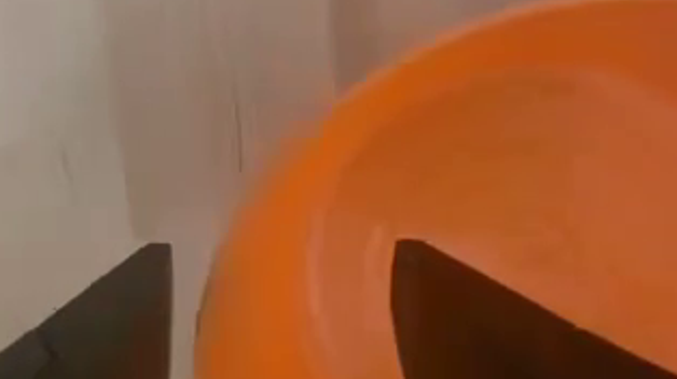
**whats closer to the camera the point at (74, 328) or the point at (249, 31)
Tell me briefly.**
I'd say the point at (74, 328).

**In this picture, how far from the camera is the point at (652, 253)? Tell me briefly.**
That's 13.6 cm.

**What distance is the point at (296, 123) from the camera at? Tell me briefly.**
The camera is 13.9 cm from the point at (296, 123).

**Estimate how far from the lens the point at (537, 102) is. Tell me briefly.**
I'd say 12.5 cm.

**The point at (537, 102) from the point at (652, 253), distance? Tell me briefly.**
Close to 3.5 cm.

